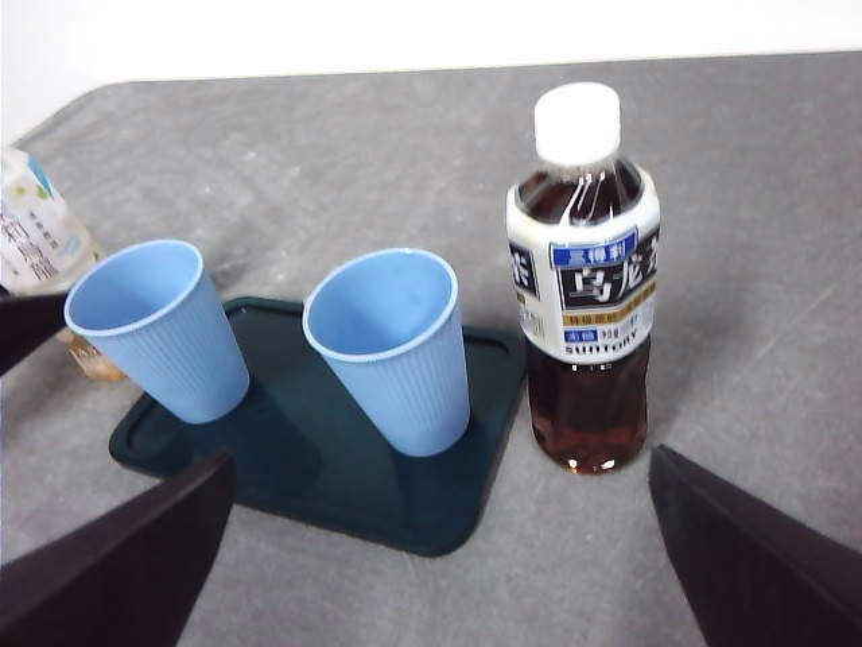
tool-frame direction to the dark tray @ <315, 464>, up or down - down
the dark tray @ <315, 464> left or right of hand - left
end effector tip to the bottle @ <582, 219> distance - 0.131m
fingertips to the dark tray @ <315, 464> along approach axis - 0.214m
